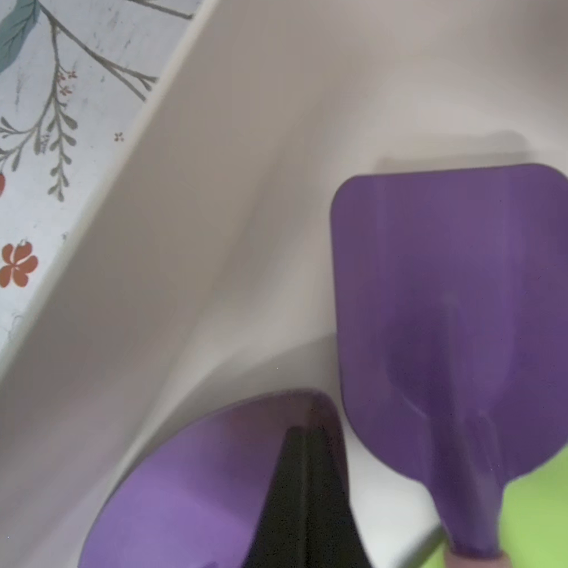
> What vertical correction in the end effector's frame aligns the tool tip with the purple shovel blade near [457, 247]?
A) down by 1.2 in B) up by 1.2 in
B) up by 1.2 in
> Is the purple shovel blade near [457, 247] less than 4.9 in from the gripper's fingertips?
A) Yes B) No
A) Yes
